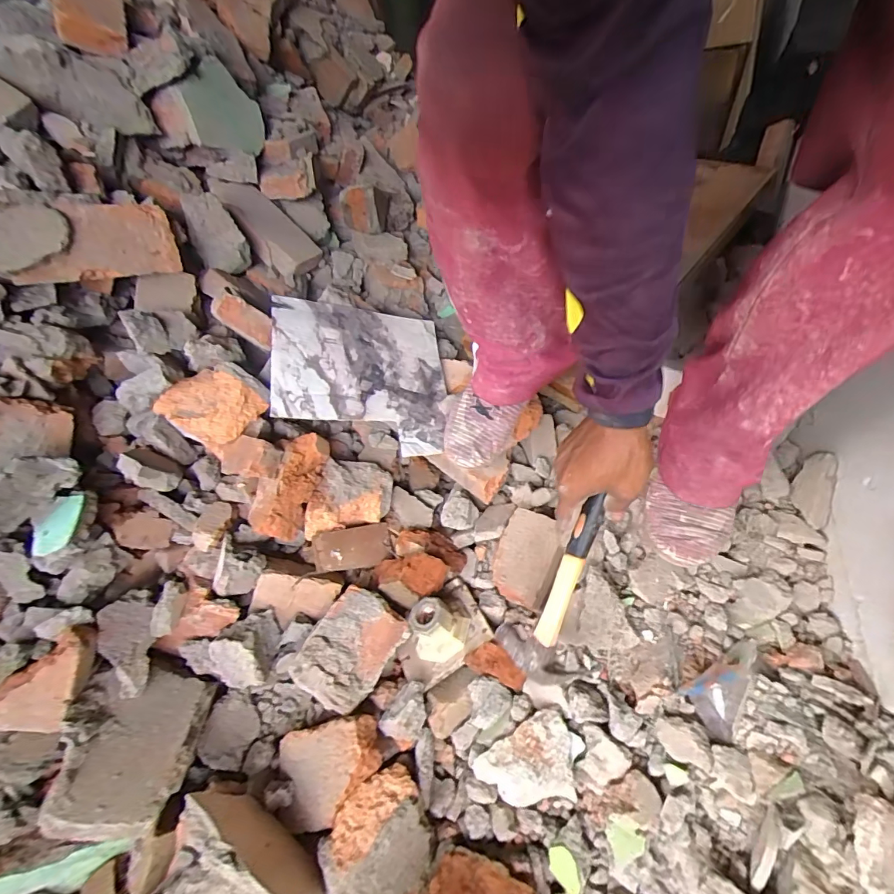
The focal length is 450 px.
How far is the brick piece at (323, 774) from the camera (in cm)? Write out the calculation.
Endpoints: (329, 720), (329, 828)
Real size ≈ 12.8 cm
Apparent size = 828 - 720 = 108 px
Distance from the camera = focal length · real size / apparent size = 450 · 12.8 / 108 = 53.3 cm
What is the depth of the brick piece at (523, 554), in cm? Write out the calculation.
Endpoints: (544, 514), (510, 603)
Real size ≈ 13.4 cm
Apparent size = √((544 - 510)² + (603 - 514)²) = 95 px
Distance from the camera = focal length · real size / apparent size = 450 · 13.4 / 95 = 63.5 cm
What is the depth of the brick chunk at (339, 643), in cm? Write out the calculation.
Endpoints: (385, 600), (315, 700)
Real size ≈ 16.2 cm
Apparent size = √((385 - 315)² + (700 - 600)²) = 122 px
Distance from the camera = focal length · real size / apparent size = 450 · 16.2 / 122 = 59.8 cm
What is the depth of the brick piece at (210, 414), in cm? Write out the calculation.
Endpoints: (175, 383), (242, 434)
Real size ≈ 13.0 cm
Apparent size = √((242 - 175)² + (434 - 383)²) = 84 px
Distance from the camera = focal length · real size / apparent size = 450 · 13.0 / 84 = 69.6 cm
